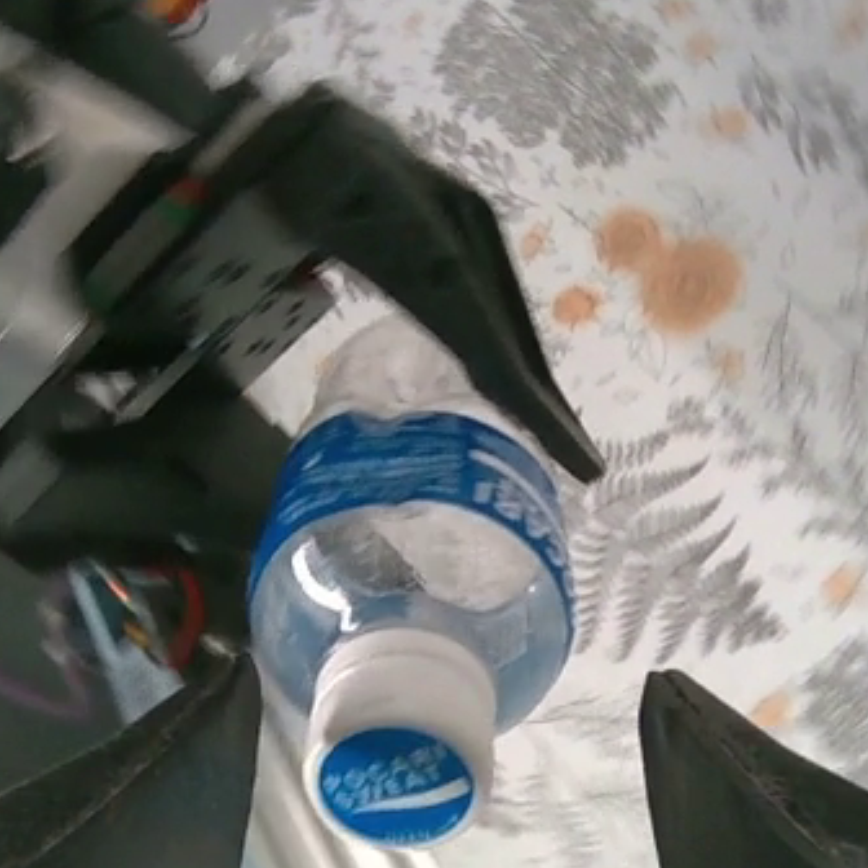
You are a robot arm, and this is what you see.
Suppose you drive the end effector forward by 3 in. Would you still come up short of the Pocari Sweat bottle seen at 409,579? No
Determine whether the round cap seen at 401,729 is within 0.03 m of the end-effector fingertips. Yes
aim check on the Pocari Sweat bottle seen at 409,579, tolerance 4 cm Yes
